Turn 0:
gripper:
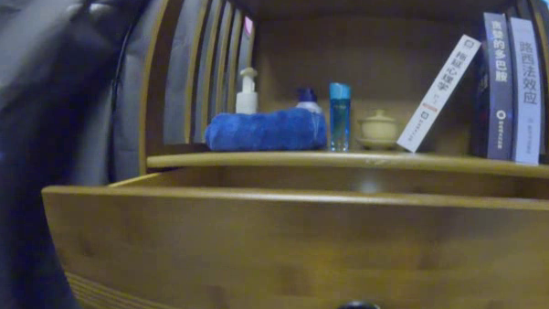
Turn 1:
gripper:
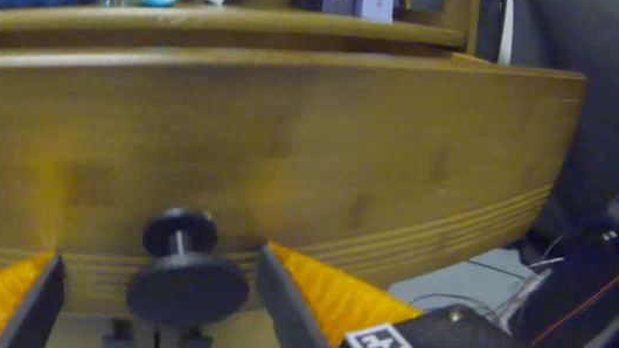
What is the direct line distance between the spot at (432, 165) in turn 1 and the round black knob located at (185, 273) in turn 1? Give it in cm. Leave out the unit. 12.5
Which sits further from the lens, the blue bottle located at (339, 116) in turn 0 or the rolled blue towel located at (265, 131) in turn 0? blue bottle
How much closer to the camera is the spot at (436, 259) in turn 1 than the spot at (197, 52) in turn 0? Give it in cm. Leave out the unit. 22.7
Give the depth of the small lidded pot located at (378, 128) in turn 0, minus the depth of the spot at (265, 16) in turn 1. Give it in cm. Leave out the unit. 26.0
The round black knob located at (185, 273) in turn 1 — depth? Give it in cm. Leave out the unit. 12.0
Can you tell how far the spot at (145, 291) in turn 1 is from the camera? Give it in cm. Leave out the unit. 11.9
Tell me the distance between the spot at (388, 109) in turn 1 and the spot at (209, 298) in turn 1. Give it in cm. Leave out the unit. 10.6
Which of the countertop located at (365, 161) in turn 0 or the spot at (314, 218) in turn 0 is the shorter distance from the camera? spot at (314, 218) in turn 0
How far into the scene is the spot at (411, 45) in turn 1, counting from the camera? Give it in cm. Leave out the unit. 30.3
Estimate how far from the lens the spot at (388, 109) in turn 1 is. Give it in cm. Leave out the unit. 15.3
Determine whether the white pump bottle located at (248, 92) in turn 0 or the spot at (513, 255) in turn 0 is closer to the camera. spot at (513, 255) in turn 0
